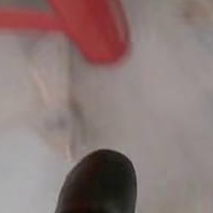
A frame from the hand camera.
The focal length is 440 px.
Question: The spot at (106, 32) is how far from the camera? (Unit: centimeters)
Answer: 59.3 cm.

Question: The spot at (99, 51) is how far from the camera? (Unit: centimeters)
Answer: 63.7 cm.

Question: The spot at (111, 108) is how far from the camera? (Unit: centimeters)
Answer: 66.9 cm.

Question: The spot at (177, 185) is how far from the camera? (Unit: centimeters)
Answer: 63.2 cm.

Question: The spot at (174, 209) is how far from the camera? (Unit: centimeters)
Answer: 62.4 cm.

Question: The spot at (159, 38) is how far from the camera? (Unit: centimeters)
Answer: 68.6 cm.

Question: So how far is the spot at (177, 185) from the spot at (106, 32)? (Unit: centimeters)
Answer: 23.7 cm.

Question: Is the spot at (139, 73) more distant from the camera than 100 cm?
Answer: No.

